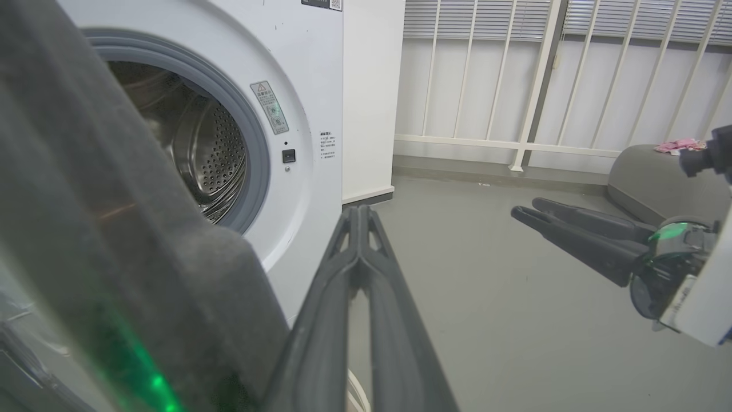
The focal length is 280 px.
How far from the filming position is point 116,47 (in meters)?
0.285
